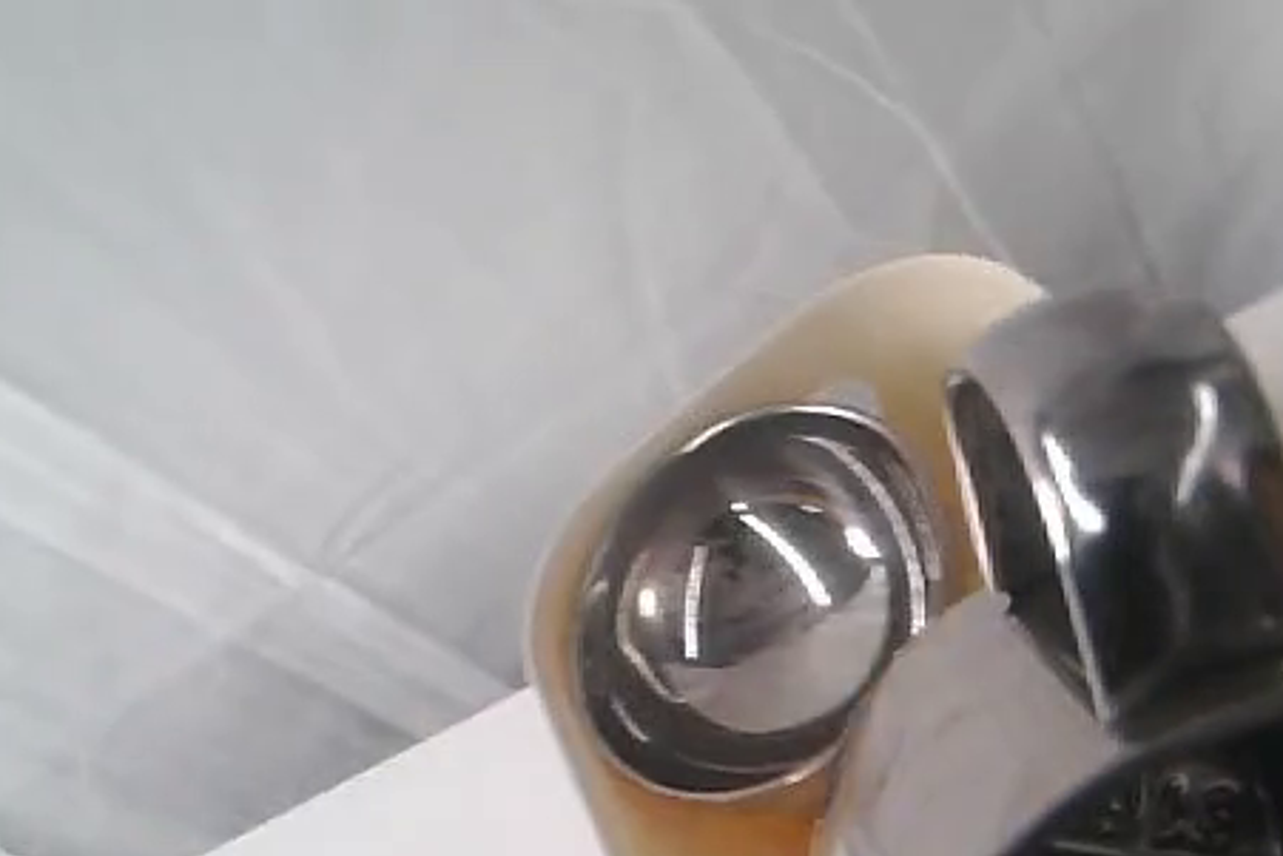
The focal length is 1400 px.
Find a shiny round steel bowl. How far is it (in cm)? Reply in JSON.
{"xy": [763, 570], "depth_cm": 39.6}
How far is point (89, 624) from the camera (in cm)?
61.6
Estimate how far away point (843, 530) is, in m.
0.389
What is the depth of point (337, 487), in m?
0.587
